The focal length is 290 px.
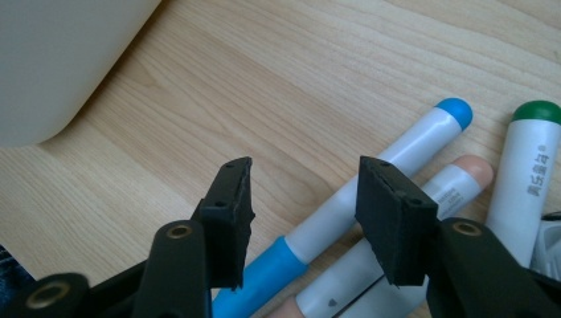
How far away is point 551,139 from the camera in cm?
10.0

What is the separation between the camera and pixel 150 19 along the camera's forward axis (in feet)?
0.524

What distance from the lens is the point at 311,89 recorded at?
13.5cm

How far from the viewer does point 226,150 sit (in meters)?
0.139

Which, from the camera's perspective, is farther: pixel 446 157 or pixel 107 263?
pixel 107 263

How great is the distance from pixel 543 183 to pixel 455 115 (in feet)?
0.118

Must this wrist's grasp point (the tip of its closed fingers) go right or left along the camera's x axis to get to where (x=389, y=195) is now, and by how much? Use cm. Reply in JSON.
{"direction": "right", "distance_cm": 1.8}

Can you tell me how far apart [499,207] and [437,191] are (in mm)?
21

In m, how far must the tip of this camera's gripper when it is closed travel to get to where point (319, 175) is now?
0.018

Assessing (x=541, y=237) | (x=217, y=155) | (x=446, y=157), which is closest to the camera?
(x=541, y=237)

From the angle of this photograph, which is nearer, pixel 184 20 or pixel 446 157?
pixel 446 157

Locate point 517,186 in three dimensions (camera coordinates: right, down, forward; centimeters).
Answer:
(8.4, 0.9, 10.1)

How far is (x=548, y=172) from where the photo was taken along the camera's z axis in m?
0.099

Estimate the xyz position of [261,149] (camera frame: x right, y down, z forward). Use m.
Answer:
(-0.008, -0.005, 0.135)

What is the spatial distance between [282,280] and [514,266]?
7.6 cm

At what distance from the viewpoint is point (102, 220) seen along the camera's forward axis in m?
0.147

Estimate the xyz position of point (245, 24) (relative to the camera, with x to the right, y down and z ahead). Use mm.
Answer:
(-18, -70, 148)

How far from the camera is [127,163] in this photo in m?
0.149

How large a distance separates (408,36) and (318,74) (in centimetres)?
4.4

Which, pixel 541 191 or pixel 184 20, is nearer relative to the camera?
pixel 541 191

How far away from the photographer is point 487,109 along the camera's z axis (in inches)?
4.67

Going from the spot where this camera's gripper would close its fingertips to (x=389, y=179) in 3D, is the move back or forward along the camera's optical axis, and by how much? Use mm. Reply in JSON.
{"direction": "back", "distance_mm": 36}

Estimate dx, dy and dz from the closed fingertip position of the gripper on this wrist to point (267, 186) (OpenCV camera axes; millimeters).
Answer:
(-14, 4, 20)

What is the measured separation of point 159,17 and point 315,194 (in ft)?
0.424

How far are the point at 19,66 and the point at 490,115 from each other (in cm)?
19.3

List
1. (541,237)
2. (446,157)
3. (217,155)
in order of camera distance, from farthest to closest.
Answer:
(217,155), (446,157), (541,237)

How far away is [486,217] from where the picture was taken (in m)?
0.113
